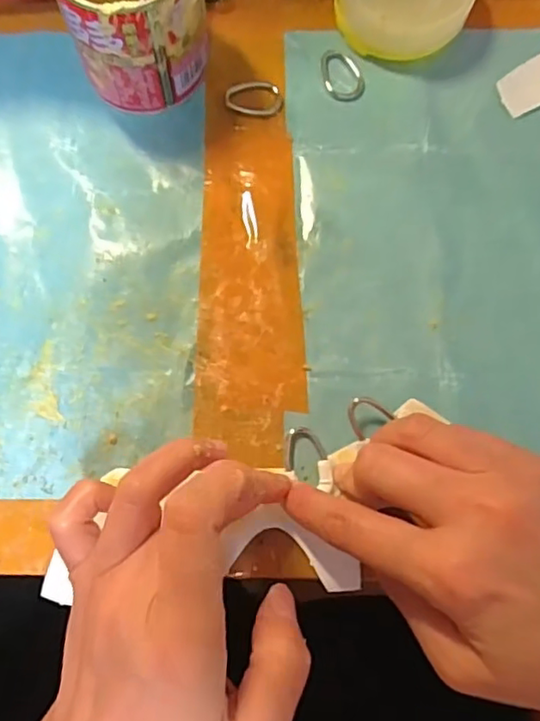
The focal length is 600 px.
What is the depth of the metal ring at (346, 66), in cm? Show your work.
Opposite edges: (340, 52), (340, 102)
True size ≈ 2.6 cm
Size in the image = 102 - 52 = 50 px
Depth = focal length · true size / size in the image = 600 · 2.6 / 50 = 31.2 cm
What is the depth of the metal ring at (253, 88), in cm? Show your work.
Opposite edges: (224, 99), (283, 99)
True size ≈ 3.0 cm
Size in the image = 283 - 224 = 59 px
Depth = focal length · true size / size in the image = 600 · 3.0 / 59 = 30.5 cm
